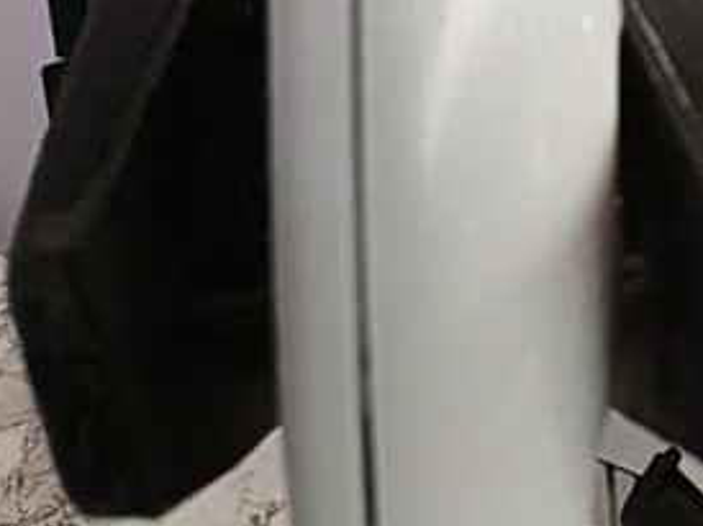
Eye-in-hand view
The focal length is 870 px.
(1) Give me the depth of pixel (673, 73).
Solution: Somewhere near 48 millimetres.
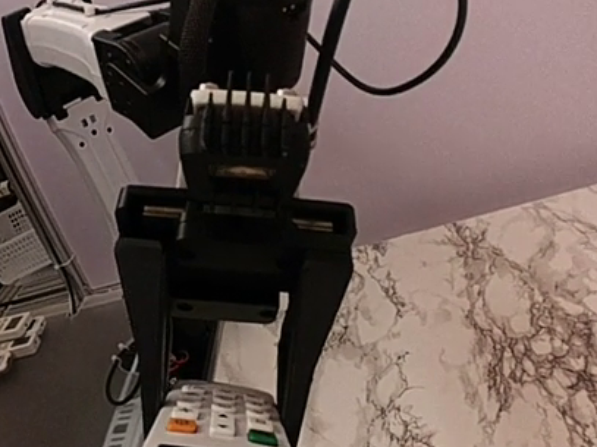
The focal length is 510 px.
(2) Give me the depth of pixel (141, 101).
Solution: Somewhere near 274 millimetres.
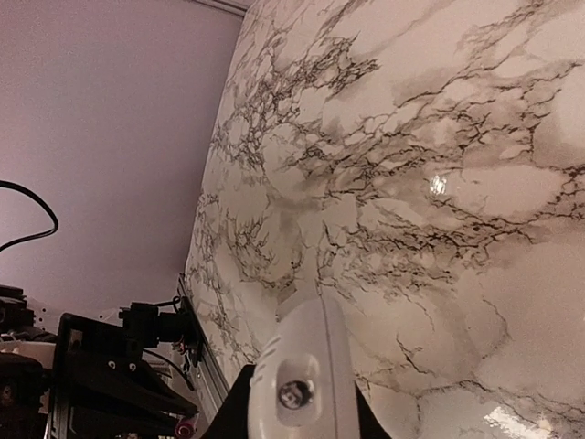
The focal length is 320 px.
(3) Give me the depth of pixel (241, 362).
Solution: Somewhere near 359 millimetres.
